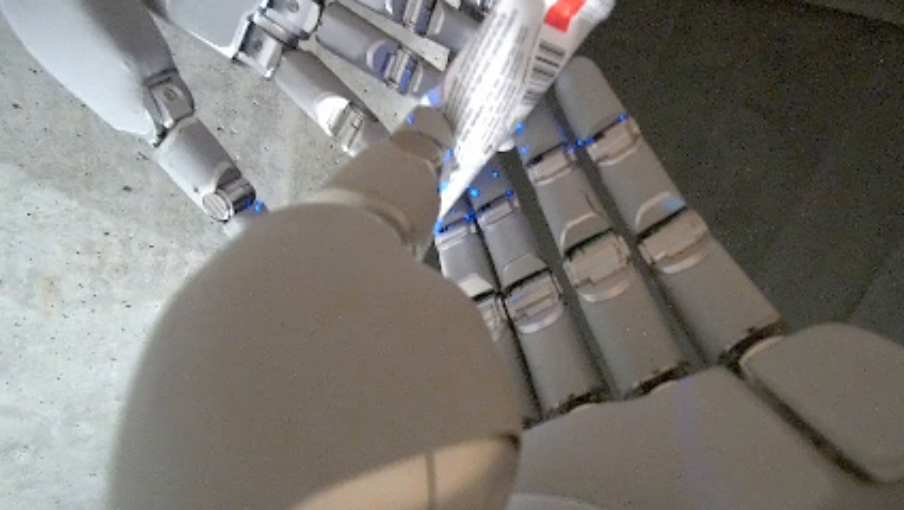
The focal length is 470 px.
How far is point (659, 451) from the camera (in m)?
0.062
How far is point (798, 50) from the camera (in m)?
0.441
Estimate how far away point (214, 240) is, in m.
0.769
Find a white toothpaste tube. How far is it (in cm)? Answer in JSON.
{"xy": [544, 16], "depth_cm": 11.8}
